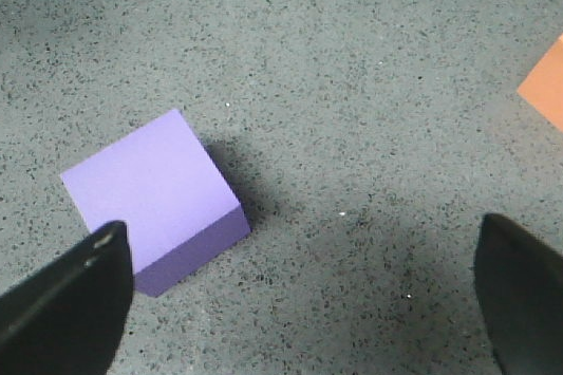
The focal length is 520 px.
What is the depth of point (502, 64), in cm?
33.6
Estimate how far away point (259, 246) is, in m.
0.29
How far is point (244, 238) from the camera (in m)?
0.29
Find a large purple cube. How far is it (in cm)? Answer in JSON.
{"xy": [155, 180], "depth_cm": 24.0}
